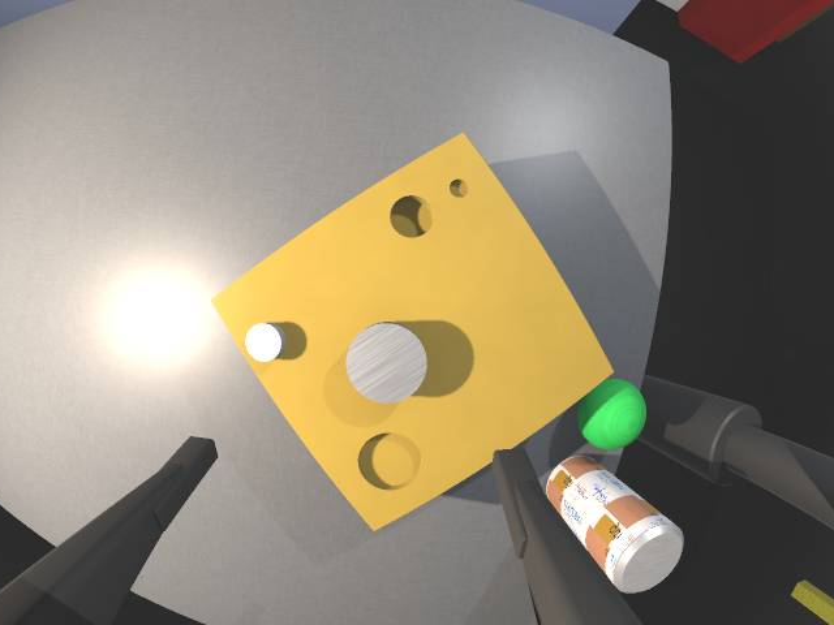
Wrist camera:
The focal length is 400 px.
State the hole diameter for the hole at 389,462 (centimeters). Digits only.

4

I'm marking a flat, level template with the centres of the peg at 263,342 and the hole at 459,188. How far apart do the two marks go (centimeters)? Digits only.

14

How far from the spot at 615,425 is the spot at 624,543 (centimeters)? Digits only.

9

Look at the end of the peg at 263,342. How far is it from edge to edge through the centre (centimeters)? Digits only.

2

